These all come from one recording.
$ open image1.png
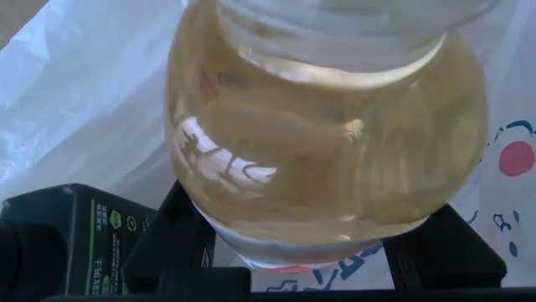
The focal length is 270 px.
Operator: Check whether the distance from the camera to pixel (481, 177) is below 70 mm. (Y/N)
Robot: N.
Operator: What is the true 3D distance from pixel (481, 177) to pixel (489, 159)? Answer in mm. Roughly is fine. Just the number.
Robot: 14
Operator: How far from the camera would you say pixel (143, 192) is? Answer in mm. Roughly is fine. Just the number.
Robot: 190
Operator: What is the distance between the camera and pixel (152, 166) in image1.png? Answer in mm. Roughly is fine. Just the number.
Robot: 190
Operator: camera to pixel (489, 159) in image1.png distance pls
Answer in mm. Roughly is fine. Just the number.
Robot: 184
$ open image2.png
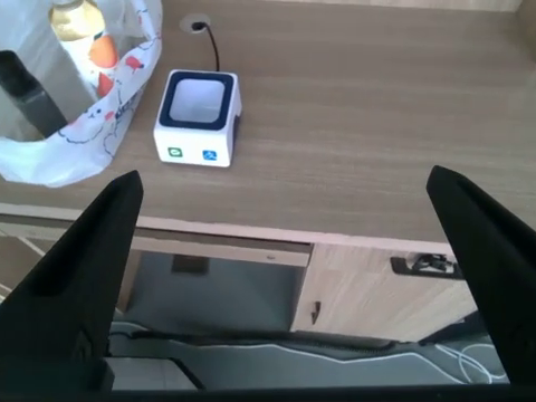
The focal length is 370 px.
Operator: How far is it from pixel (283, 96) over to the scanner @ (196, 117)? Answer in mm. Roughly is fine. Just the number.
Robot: 161
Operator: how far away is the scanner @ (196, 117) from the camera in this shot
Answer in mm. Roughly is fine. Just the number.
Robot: 438
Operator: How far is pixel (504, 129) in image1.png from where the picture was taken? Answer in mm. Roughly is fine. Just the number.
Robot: 188
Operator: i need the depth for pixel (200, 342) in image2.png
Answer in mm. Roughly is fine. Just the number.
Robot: 999
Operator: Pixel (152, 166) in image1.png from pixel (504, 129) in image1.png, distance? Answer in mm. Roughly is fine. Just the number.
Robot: 245
